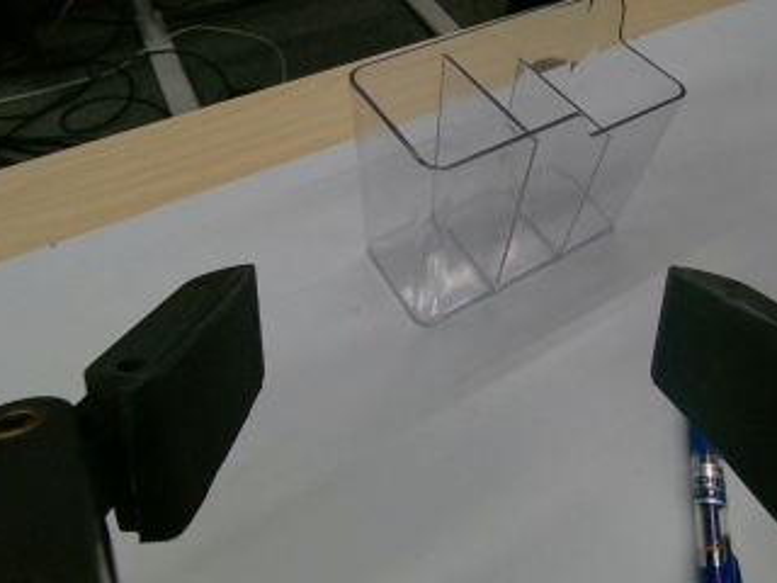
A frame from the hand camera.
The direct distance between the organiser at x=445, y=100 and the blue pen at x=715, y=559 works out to 8.2 in.
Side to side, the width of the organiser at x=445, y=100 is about 5.5 in.
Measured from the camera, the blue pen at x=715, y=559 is 7.7 in away.
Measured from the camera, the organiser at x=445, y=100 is 8.6 in away.
